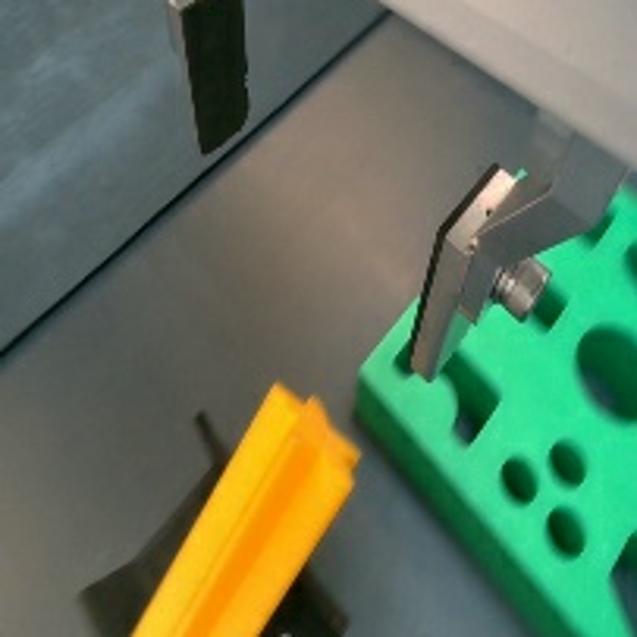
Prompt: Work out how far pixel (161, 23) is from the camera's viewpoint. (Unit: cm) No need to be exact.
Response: About 41 centimeters.

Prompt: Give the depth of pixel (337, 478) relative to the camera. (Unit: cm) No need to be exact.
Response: About 22 centimeters.

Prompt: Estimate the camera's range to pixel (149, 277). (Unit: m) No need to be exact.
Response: About 0.40 meters.

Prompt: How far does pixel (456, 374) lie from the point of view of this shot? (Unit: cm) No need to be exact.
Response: About 35 centimeters.

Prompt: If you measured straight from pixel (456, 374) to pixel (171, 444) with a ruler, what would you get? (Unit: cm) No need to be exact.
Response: About 21 centimeters.

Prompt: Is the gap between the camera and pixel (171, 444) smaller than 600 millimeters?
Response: Yes.

